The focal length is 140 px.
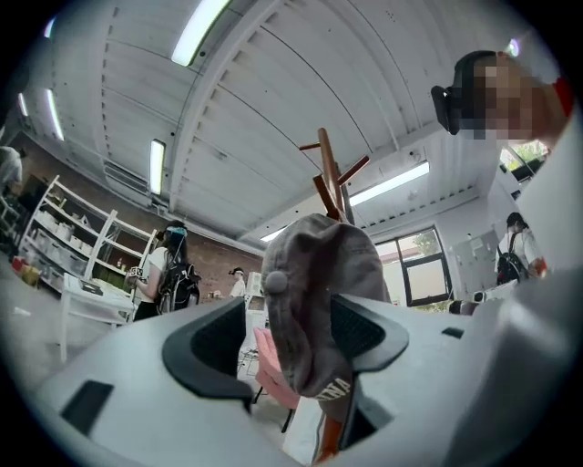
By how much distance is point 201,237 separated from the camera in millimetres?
3019

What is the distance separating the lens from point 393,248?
2.680 metres

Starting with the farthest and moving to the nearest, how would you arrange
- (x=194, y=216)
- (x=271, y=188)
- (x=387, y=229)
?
(x=194, y=216) → (x=387, y=229) → (x=271, y=188)

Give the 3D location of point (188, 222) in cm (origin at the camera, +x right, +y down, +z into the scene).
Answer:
(-239.6, -23.0, 273.2)

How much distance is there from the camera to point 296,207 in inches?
85.87

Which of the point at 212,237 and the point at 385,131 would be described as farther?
the point at 212,237

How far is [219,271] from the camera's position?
301.9cm

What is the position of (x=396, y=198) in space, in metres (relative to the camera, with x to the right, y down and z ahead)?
(1.850, -0.595, 2.051)

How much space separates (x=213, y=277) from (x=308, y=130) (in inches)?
131.35

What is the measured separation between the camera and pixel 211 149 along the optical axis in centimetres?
149.0

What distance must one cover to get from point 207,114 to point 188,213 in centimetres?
250.9

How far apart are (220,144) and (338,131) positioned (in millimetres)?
1410

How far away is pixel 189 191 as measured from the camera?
221.2cm

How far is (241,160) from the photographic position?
165.9cm

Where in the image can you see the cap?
(319, 291)

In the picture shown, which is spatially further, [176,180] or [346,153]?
[176,180]

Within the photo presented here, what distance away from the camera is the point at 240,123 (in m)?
1.223

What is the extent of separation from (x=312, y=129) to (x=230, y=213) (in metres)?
2.308
